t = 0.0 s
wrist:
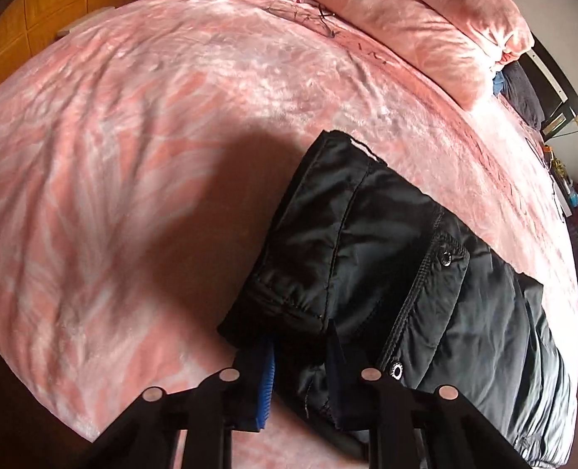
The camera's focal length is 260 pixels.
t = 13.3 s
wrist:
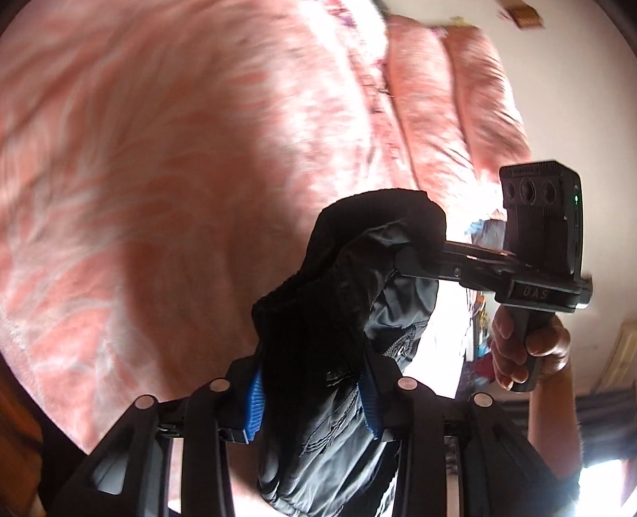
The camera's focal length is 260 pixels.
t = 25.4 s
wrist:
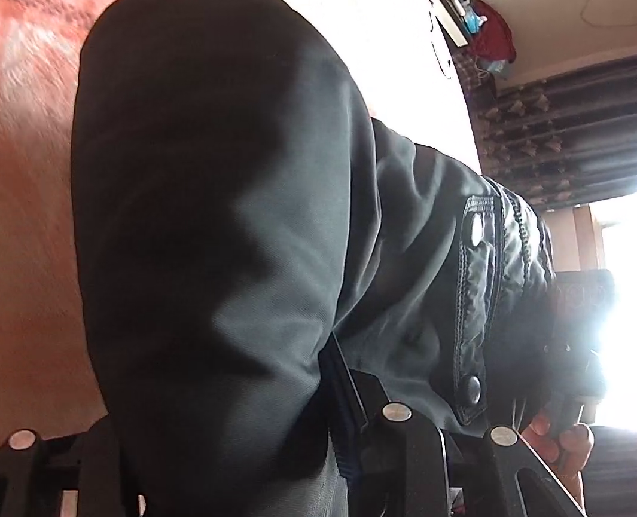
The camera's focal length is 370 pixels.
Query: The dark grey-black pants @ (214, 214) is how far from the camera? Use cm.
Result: Around 7.2cm.
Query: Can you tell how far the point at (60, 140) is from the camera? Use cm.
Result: Around 13.4cm.
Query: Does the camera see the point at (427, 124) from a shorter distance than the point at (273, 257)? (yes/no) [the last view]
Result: No.
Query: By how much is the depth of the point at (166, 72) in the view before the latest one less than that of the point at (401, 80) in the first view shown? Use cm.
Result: 21.7cm.
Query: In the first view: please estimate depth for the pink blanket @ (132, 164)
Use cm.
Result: Around 15.8cm.
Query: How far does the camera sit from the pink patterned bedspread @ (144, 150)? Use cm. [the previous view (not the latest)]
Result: Around 13.3cm.
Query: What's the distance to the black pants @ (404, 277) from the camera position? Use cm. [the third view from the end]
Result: Around 14.1cm.
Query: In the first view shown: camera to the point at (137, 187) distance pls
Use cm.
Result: Around 15.3cm.
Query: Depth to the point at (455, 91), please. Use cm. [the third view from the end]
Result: Around 41.8cm.
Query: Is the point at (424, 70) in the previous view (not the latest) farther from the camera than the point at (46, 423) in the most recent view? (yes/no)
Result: Yes.
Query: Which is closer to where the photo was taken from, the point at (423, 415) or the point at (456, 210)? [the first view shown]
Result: The point at (423, 415).
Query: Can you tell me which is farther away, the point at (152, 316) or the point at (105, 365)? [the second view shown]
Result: The point at (152, 316).
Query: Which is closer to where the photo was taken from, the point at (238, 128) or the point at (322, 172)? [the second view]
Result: The point at (238, 128).
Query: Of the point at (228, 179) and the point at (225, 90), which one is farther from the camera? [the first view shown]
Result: The point at (225, 90).
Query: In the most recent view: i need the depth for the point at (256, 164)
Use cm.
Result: Around 7.7cm.
